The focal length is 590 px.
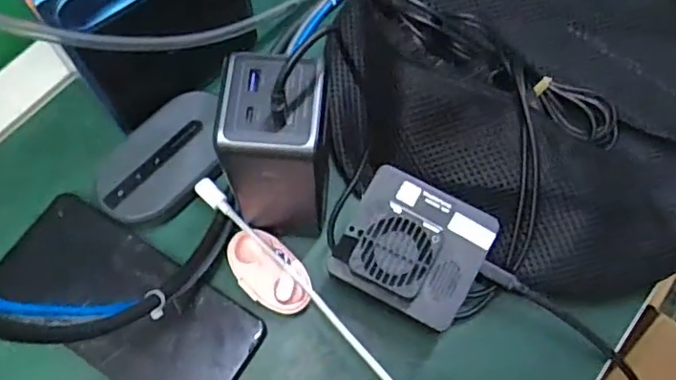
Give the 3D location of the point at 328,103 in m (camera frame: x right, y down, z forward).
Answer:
(-0.006, -0.059, 0.401)

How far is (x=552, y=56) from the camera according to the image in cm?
43.7

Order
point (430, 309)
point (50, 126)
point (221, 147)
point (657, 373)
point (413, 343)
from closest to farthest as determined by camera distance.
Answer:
point (221, 147), point (430, 309), point (413, 343), point (50, 126), point (657, 373)

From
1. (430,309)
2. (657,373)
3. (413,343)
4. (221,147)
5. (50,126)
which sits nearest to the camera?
(221,147)

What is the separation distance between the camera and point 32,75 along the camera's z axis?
41.8 cm

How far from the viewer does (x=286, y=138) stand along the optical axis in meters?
0.262

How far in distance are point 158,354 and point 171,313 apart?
0.081ft

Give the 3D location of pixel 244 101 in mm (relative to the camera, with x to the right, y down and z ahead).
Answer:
(-42, -40, 267)

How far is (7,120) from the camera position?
0.412 m

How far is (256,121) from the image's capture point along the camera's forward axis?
0.264 meters

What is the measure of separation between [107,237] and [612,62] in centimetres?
35.9

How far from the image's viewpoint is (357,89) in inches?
15.64

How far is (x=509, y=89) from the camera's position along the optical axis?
349mm

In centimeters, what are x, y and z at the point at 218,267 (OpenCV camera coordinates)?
(-7.4, 4.8, 36.0)

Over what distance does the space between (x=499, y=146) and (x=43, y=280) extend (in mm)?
280

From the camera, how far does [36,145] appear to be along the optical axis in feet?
1.327

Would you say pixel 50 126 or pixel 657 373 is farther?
pixel 657 373

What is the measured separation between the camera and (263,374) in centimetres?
35.0

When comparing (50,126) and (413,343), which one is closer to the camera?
(413,343)

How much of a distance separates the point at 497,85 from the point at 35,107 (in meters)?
0.317

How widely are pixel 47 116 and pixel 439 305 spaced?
0.977 feet

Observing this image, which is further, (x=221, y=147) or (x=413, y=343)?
(x=413, y=343)

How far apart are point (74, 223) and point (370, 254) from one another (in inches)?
7.54
